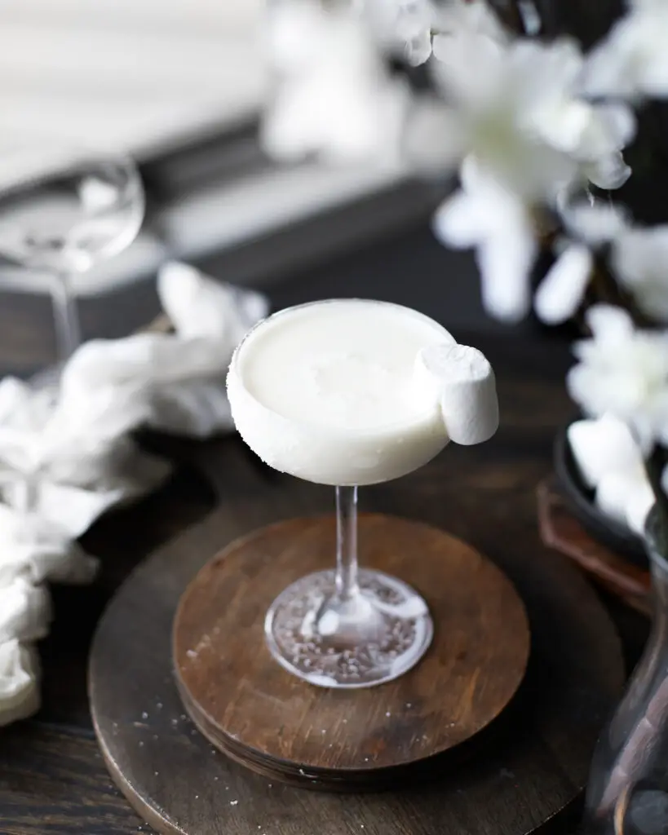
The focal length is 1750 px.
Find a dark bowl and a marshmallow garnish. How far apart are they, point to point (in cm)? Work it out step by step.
Dark bowl: at (590, 509), depth ~ 79.4 cm
Marshmallow garnish: at (461, 390), depth ~ 64.6 cm
Difference in the image plane ~ 8.6 cm
Depth difference = 79.4 - 64.6 = 14.8 cm
Total distance = sqrt(difference in the image plane**2 + depth difference**2) = sqrt(8.6**2 + 14.8**2) = 17.1 cm
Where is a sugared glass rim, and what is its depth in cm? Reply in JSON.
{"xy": [315, 304], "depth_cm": 72.5}
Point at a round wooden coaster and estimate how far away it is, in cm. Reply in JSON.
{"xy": [346, 717], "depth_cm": 71.0}
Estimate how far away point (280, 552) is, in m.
0.798
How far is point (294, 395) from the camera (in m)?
0.670
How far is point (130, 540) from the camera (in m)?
0.824
